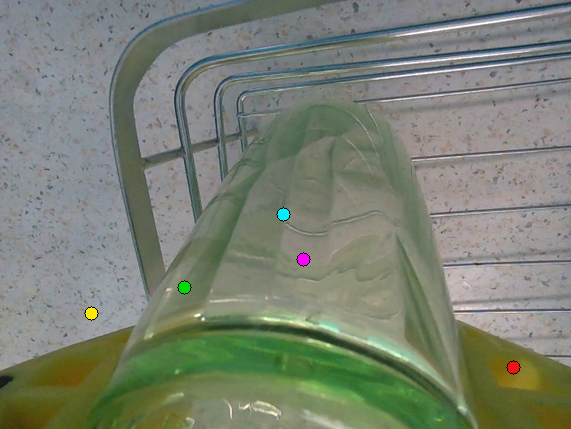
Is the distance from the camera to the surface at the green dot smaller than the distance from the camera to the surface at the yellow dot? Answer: yes
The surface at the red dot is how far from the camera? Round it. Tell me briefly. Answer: About 6 centimeters from the camera.
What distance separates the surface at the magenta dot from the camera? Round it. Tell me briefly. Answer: Around 7 centimeters.
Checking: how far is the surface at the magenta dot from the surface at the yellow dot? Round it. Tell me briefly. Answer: They're about 24 centimeters apart.
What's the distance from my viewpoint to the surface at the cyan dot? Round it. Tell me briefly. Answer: Close to 8 centimeters.
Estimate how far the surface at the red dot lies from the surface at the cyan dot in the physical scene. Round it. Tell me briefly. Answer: Roughly 5 centimeters in a straight line.
